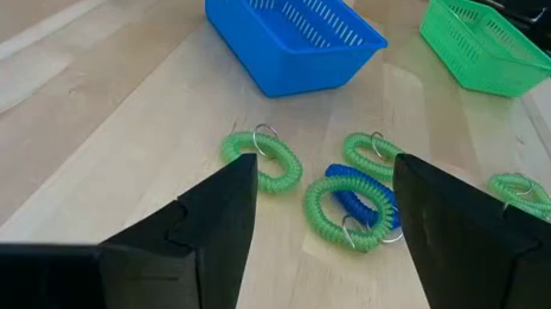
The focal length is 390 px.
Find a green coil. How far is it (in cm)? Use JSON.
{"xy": [367, 239], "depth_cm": 24.1}
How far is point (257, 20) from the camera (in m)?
0.299
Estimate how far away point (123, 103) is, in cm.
26.9
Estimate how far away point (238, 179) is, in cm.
8.7
